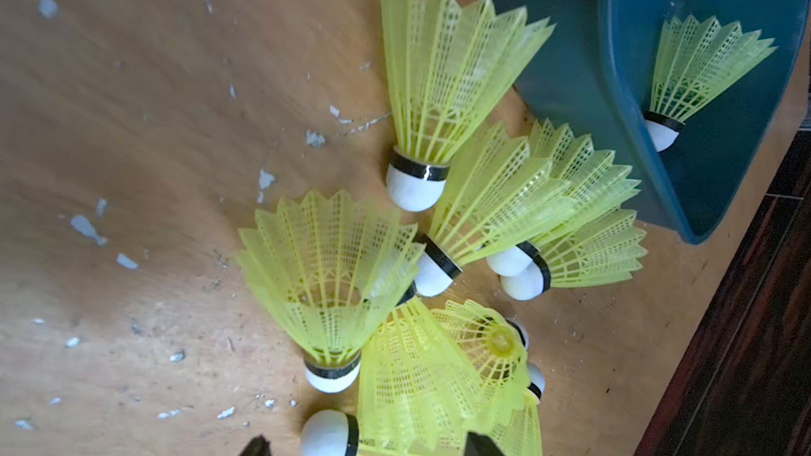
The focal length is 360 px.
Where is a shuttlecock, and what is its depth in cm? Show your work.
Position in the image: (704, 55)
Endpoints: (660, 35), (716, 96)
Apparent span = √((716 - 660)² + (96 - 35)²) = 83 px
Actual span ≈ 5.5 cm
Depth = focal length × actual span / apparent span = 360 × 5.5 / 83 = 23.9 cm
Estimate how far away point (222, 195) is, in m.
0.14
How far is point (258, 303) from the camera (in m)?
0.15
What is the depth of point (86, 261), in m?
0.12
